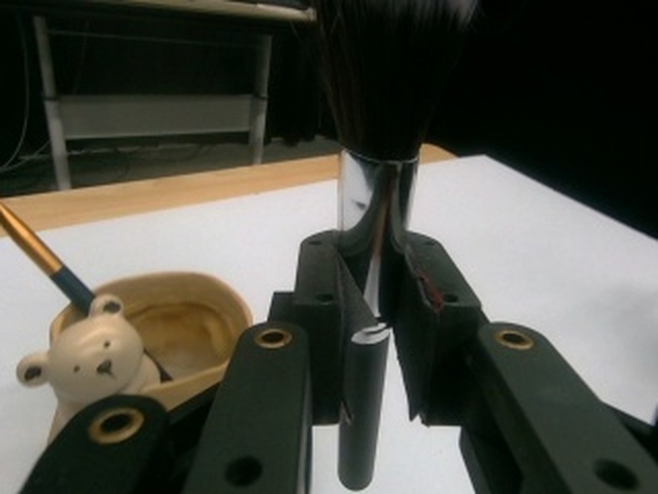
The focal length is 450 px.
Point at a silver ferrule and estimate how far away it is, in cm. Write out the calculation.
Location: (375, 182)
Edge pixels: (339, 233), (404, 241)
Size in pixels = sqrt((404 - 339)^2 + (241 - 233)^2) = 65 px
Actual size: about 1.3 cm
Depth = focal length * actual size / size in pixels = 450 * 1.3 / 65 = 9.0 cm
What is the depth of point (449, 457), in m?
0.235
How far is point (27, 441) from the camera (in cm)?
20.5
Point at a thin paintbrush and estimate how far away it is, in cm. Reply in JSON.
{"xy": [21, 233], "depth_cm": 15.9}
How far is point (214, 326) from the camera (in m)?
0.212
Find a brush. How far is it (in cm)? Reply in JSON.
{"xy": [391, 42], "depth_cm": 6.7}
